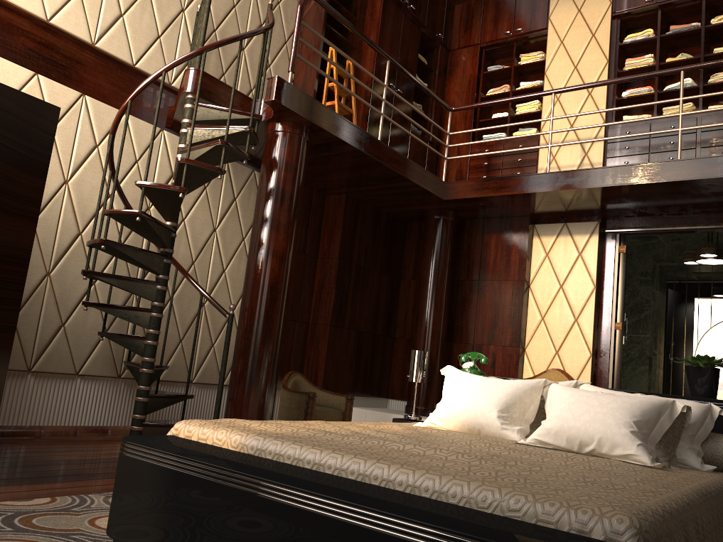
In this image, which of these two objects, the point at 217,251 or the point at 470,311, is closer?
the point at 217,251

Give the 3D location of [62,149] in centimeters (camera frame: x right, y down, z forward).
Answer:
(-186, -76, 392)

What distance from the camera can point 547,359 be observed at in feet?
18.2

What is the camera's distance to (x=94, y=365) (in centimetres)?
408

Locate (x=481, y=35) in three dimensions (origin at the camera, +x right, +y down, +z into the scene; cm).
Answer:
(128, -252, 673)

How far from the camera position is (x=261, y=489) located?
1.46m

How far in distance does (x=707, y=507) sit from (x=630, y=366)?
518 centimetres

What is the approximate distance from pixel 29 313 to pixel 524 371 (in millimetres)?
3987

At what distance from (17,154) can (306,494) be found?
6.39 ft

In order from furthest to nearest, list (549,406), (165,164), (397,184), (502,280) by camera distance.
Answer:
(502,280)
(397,184)
(165,164)
(549,406)

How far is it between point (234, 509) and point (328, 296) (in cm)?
420

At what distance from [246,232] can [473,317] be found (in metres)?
2.29

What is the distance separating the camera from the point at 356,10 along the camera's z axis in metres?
6.07

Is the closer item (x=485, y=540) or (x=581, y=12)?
(x=485, y=540)

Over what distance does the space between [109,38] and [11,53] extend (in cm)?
63

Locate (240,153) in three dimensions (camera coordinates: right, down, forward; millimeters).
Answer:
(-728, -706, 3797)

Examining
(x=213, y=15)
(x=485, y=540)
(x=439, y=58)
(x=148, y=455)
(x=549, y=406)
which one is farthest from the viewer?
(x=439, y=58)

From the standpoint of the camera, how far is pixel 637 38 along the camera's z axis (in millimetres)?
5814

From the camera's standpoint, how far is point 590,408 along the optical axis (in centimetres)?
244

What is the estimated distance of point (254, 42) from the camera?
523 cm

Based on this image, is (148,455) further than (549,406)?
No

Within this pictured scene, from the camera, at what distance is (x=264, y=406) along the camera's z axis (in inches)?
157

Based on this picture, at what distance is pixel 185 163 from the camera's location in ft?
11.7
